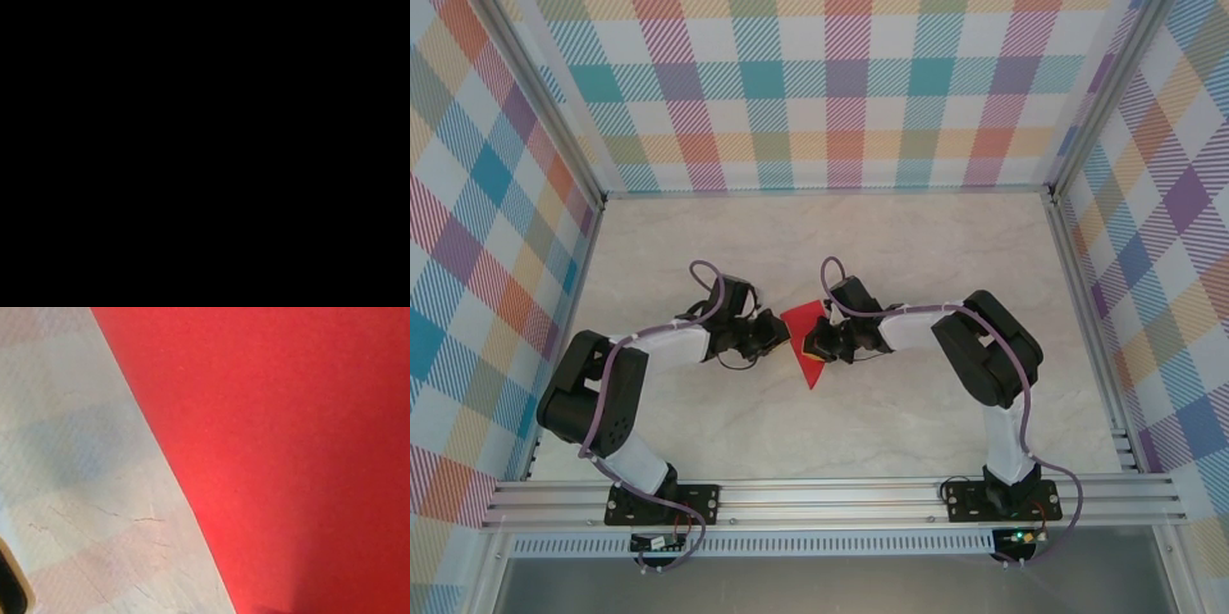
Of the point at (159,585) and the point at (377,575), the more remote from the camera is the point at (159,585).
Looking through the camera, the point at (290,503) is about 8.1 cm away.
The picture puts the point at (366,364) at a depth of 6.0 cm.
